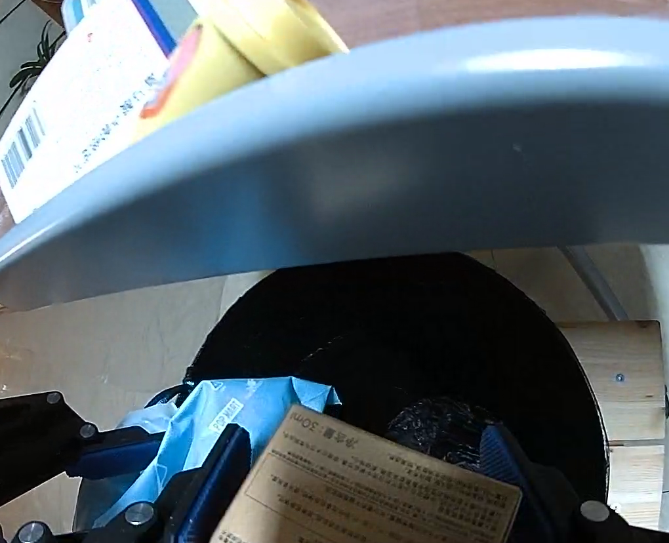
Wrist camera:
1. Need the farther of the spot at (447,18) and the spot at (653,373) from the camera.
Between the spot at (447,18) and the spot at (653,373), the more distant from the lens is the spot at (653,373).
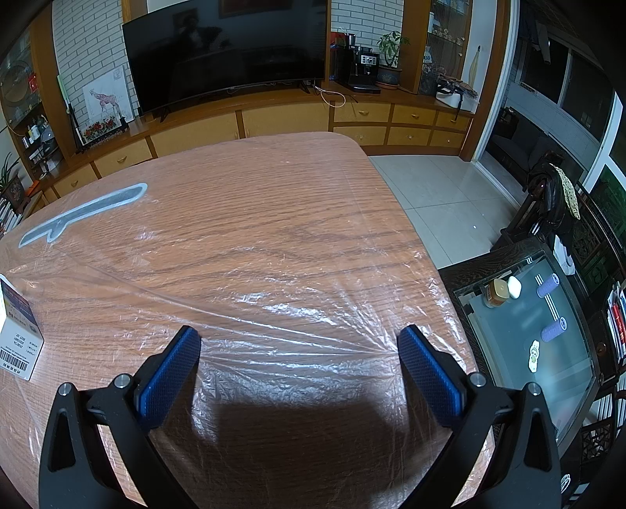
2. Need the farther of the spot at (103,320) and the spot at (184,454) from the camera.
Between the spot at (103,320) and the spot at (184,454), the more distant from the lens is the spot at (103,320).
